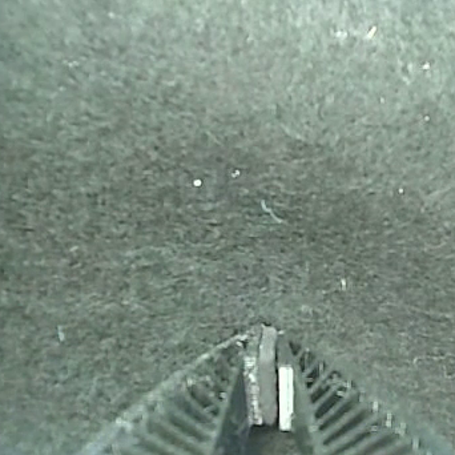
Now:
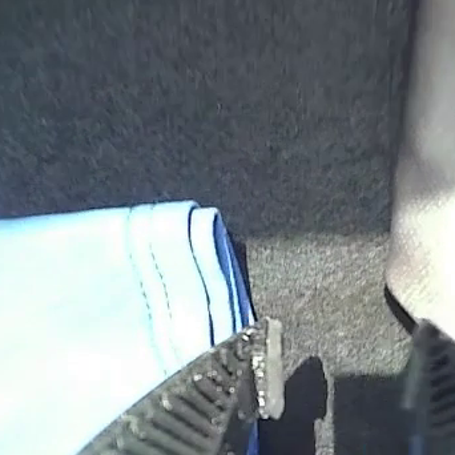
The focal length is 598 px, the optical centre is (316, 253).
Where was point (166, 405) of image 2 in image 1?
on the gripper
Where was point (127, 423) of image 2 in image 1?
on the gripper
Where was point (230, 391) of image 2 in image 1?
on the gripper
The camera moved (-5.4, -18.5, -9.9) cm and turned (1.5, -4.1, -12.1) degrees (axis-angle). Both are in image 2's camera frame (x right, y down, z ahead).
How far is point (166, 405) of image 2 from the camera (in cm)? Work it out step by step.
In image 1: it moves with the camera, so can't triangulate
Depth ≈ 10.4 cm
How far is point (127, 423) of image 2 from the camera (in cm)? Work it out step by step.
In image 1: it moves with the camera, so can't triangulate
Depth ≈ 9.8 cm
